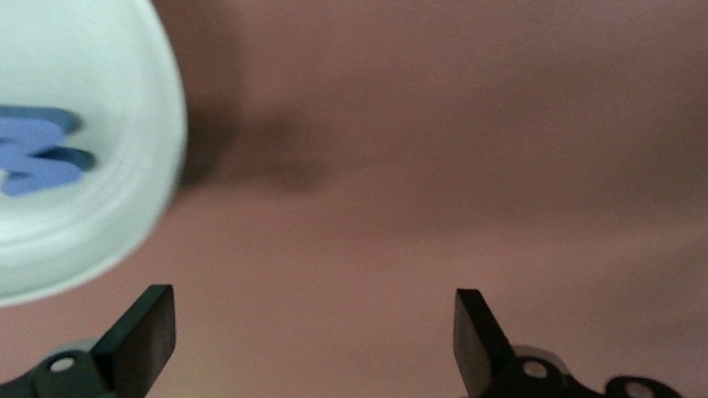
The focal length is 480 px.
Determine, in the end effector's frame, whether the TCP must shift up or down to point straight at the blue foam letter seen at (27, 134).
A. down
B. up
B.
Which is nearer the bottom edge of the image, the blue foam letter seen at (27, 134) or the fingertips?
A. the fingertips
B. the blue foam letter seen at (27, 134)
A.
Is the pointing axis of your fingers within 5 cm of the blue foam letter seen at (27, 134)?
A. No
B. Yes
A.
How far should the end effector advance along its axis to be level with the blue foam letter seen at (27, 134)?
0.9 cm
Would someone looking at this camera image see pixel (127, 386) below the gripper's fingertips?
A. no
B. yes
B.
